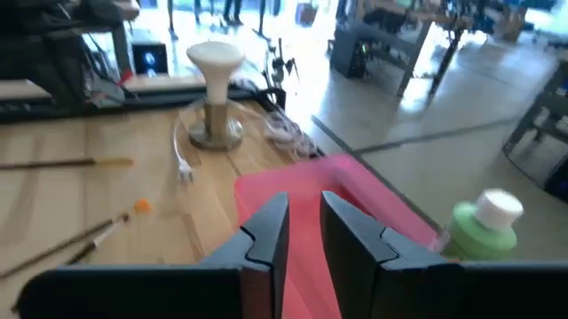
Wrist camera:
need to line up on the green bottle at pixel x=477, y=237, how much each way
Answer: 14.8 cm right, 8.8 cm down.
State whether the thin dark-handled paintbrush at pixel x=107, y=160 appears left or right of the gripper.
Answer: Left.
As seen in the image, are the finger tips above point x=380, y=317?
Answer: Yes.
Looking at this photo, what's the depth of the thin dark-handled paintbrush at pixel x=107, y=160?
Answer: About 44.8 cm.
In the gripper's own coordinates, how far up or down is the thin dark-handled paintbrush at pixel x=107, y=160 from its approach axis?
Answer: 10.7 cm down.
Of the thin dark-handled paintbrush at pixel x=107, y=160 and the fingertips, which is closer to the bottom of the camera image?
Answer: The fingertips.
